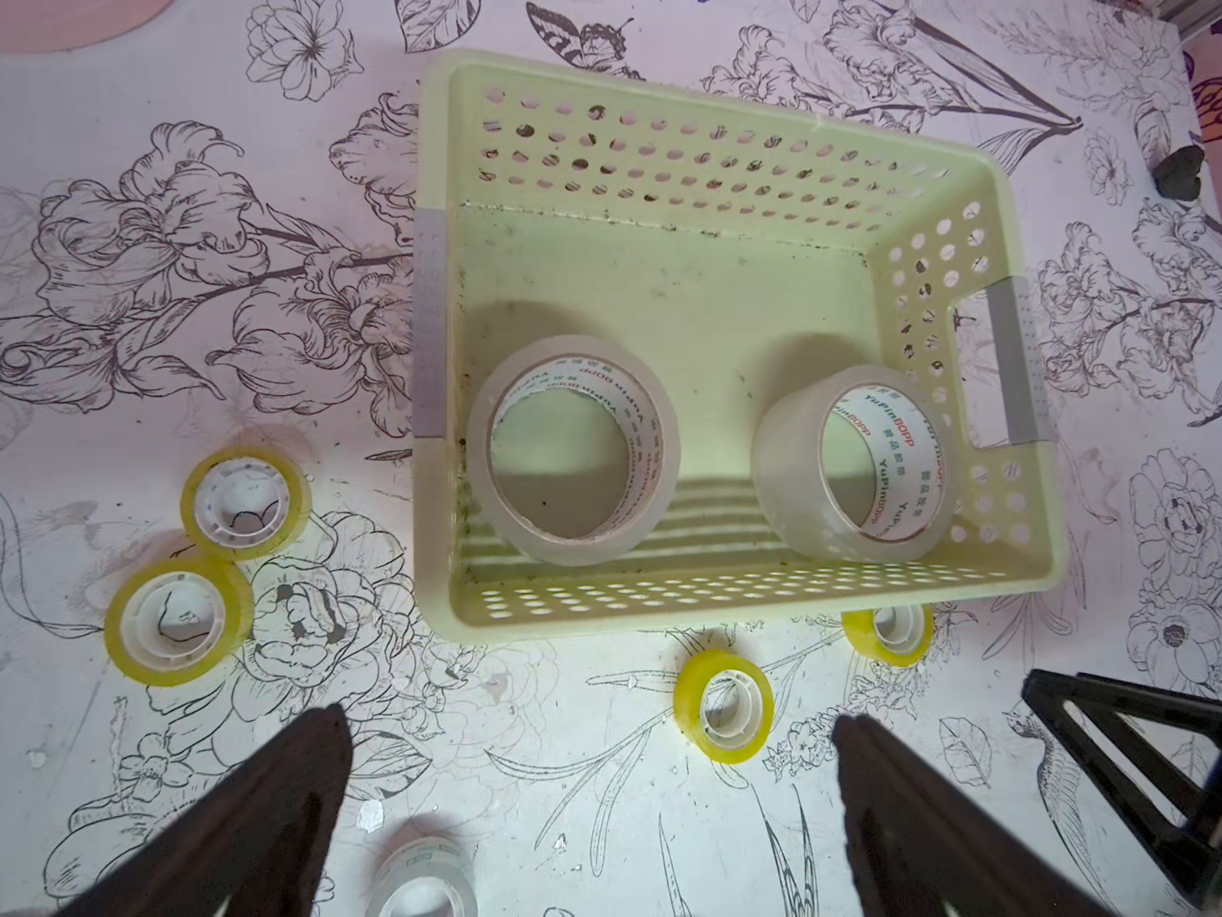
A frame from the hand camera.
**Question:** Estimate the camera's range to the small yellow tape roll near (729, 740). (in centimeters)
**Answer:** ~26.2 cm

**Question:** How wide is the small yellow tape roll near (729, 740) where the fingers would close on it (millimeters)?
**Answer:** ~55 mm

